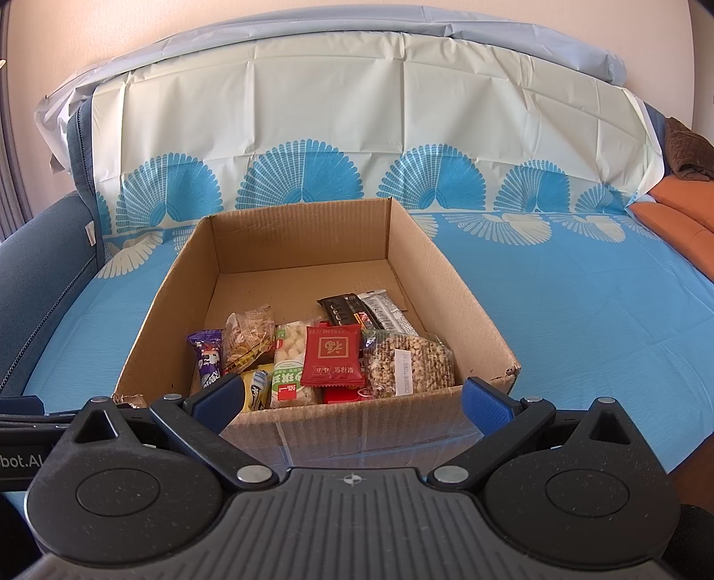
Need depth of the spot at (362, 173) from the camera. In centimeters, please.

67.8

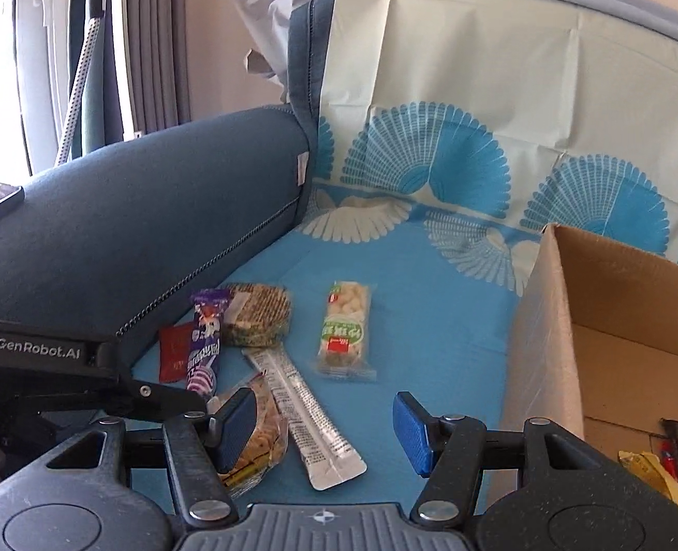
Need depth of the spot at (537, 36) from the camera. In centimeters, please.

45.8

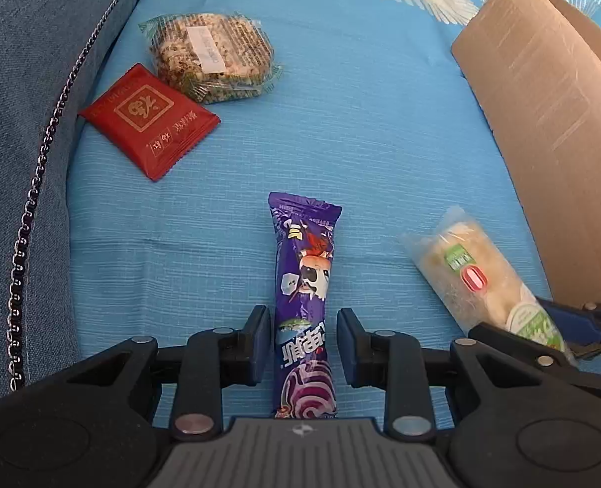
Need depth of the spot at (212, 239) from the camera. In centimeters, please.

18.5

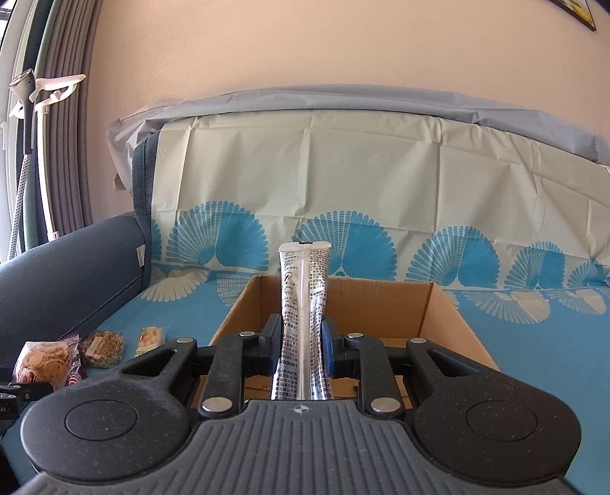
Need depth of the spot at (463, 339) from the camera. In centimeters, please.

28.8

